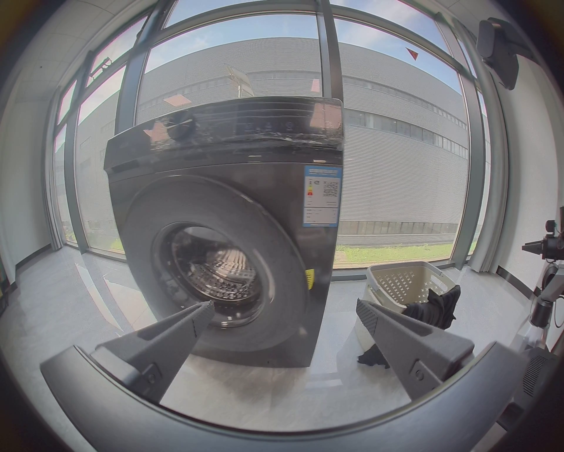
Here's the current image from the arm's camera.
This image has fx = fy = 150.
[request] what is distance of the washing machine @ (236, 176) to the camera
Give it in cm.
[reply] 23
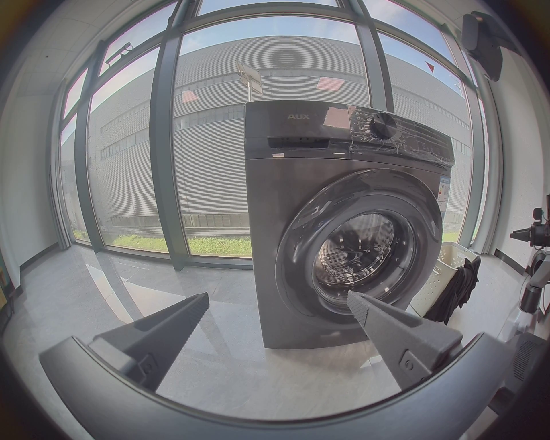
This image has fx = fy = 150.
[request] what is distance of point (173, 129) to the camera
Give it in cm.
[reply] 80
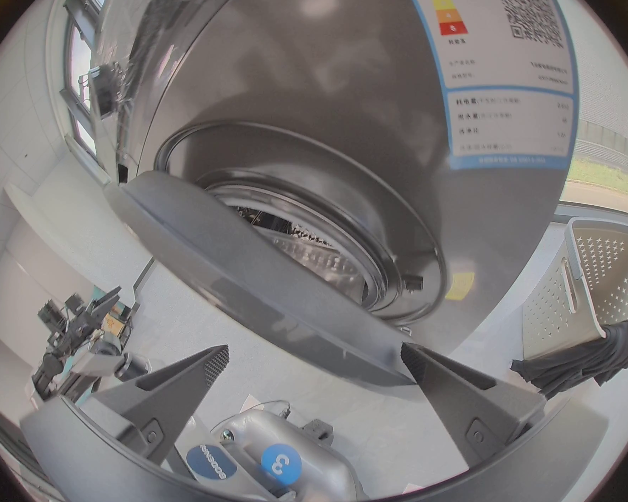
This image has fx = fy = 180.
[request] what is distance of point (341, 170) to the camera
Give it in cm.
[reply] 10
